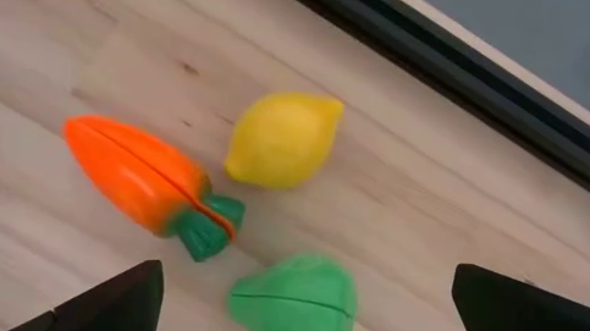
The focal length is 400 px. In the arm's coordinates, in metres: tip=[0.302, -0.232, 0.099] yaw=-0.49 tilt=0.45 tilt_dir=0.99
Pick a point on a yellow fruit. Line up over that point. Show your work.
Yellow fruit: at (285, 128)
Spot straight below the gripper: (284, 268)
Error right in the image ≈ 0.000 m
Error up in the image ≈ 0.062 m
Image right, in the arm's axes = (cos(yaw), sin(yaw)) = (cos(-0.49), sin(-0.49)) = (0.882, -0.471)
Image up, in the arm's axes = (-sin(yaw), cos(yaw)) = (0.471, 0.882)
Move = error right × image right + error up × image up = 0.000 × (0.882, -0.471) + 0.062 × (0.471, 0.882) = (0.029, 0.055) m
New position = tip + move = (0.302, -0.232) + (0.029, 0.055) = (0.331, -0.177) m
Length of the move = √(0.029² + 0.055²) = 0.062 m
Already lined up (within 0.02 m)? 0.062 ≥ 0.02, so no
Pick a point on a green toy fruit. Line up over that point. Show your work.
Green toy fruit: at (292, 302)
Spot straight below the gripper: (284, 268)
Error right in the image ≈ 0.003 m
Error up in the image ≈ -0.014 m
Image right, in the arm's axes = (cos(yaw), sin(yaw)) = (cos(-0.49), sin(-0.49)) = (0.882, -0.471)
Image up, in the arm's axes = (-sin(yaw), cos(yaw)) = (0.471, 0.882)
Move = error right × image right + error up × image up = 0.003 × (0.882, -0.471) + (-0.014) × (0.471, 0.882) = (-0.004, -0.014) m
New position = tip + move = (0.302, -0.232) + (-0.004, -0.014) = (0.298, -0.246) m
Length of the move = √((-0.004)² + (-0.014)²) = 0.015 m
Already lined up (within 0.02 m)? 0.015 < 0.02, so yes
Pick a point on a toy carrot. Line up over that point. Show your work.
Toy carrot: at (154, 183)
Spot straight below the gripper: (284, 268)
Error right in the image ≈ -0.057 m
Error up in the image ≈ 0.037 m
Image right, in the arm's axes = (cos(yaw), sin(yaw)) = (cos(-0.49), sin(-0.49)) = (0.882, -0.471)
Image up, in the arm's axes = (-sin(yaw), cos(yaw)) = (0.471, 0.882)
Move = error right × image right + error up × image up = -0.057 × (0.882, -0.471) + 0.037 × (0.471, 0.882) = (-0.033, 0.059) m
New position = tip + move = (0.302, -0.232) + (-0.033, 0.059) = (0.269, -0.173) m
Length of the move = √((-0.033)² + 0.059²) = 0.068 m
Already lined up (within 0.02 m)? 0.068 ≥ 0.02, so no
